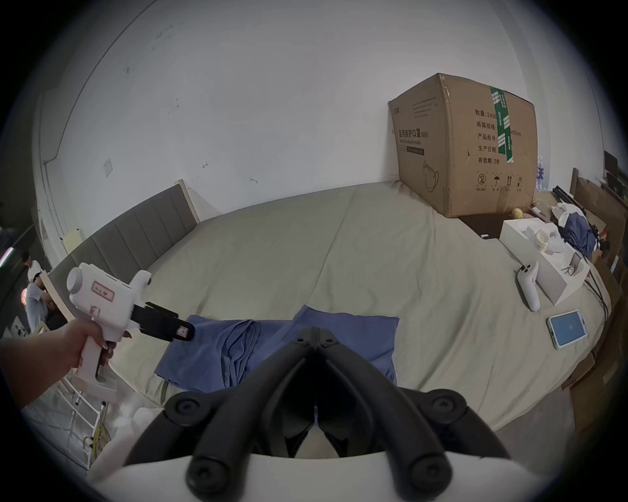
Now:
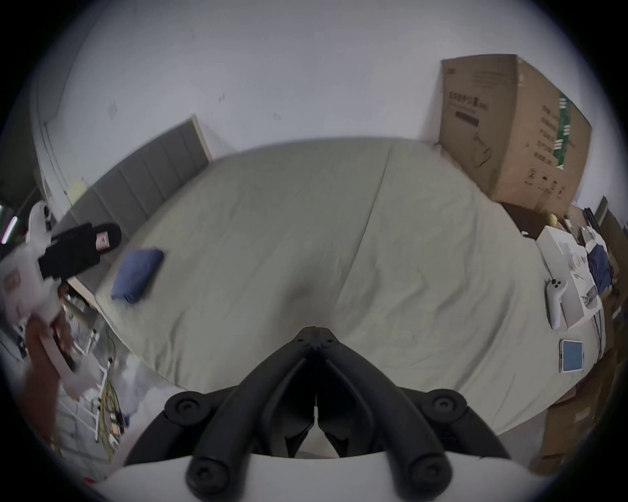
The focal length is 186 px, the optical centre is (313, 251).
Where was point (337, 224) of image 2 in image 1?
[300, 265]
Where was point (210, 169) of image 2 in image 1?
[198, 230]
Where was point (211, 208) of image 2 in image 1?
[199, 263]
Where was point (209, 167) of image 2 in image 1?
[197, 228]
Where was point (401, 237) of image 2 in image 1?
[355, 268]
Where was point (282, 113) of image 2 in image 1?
[257, 176]
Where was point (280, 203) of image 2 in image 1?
[255, 255]
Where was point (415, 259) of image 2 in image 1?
[367, 283]
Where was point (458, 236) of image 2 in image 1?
[411, 256]
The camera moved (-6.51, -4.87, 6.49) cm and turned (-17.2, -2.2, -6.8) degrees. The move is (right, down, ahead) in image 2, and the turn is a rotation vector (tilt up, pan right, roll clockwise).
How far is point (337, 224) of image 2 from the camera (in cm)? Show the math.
Same point in image 1: (300, 265)
Lens distortion: small
Without the rotation = (300, 265) rotated by (17.2, 2.2, 6.8) degrees = (309, 207)
Parallax in x = 309 - 337 = -28 px
Pixels from centre = 309 - 313 = -4 px
Depth = (focal length · move right - pixels from centre · move ahead) / parallax = (186 · (-6.51) - (-4) · 6.49) / (-28) = (-1210.86 - (-25.96)) / (-28) = -1184.9 / (-28) = 42.3 cm
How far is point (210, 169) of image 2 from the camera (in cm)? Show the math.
Same point in image 1: (198, 230)
Lens distortion: too large to triangulate
Depth ≈ 96.1 cm
